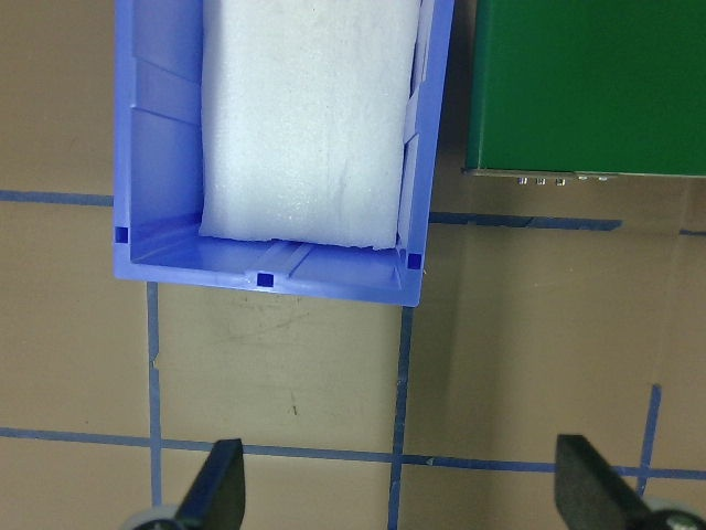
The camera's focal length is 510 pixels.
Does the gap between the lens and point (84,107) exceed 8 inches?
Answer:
yep
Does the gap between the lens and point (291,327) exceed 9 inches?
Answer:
yep
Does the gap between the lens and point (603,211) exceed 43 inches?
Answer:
nope
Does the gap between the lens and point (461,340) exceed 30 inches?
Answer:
nope
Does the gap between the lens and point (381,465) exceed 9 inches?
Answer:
yep
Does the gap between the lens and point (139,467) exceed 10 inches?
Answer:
yep
